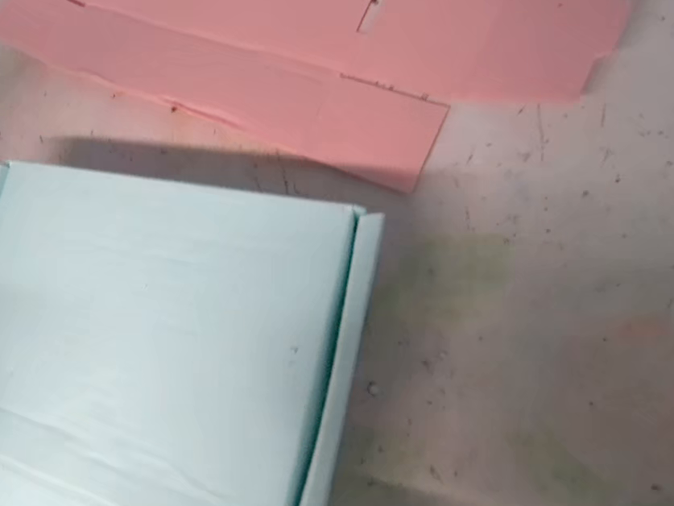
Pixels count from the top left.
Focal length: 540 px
**Any idea how far the surface at <510, 406> is from the surface at <553, 226>?
A) 0.115 m B) 0.223 m C) 0.030 m D) 0.059 m**
D

**camera to the surface at <321, 359> distance pls
A) 0.163 m B) 0.104 m**
A

**Relative to the surface at <146, 373>, how far back does the surface at <64, 142> sit?
A) 0.119 m B) 0.055 m C) 0.176 m D) 0.081 m**
D

**Need depth of the surface at <611, 156> from the camera.
A) 0.211 m B) 0.412 m**
A

**Please report the distance between the lens and the surface at <510, 406>.
A) 0.099 m B) 0.378 m C) 0.193 m D) 0.050 m**
C

